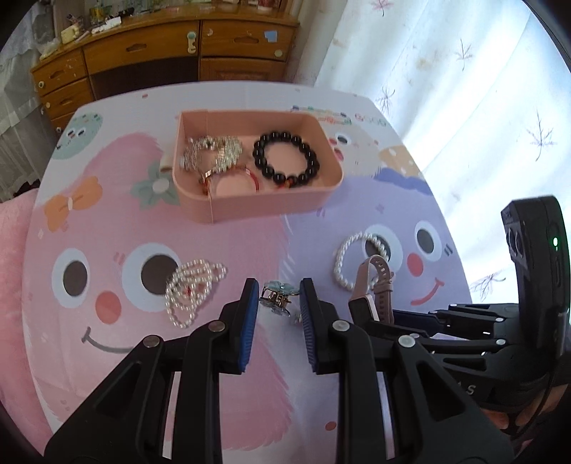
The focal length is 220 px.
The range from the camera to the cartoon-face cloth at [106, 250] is 181 mm.
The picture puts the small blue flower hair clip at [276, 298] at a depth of 124 mm.
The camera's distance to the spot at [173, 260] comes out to 197 mm.
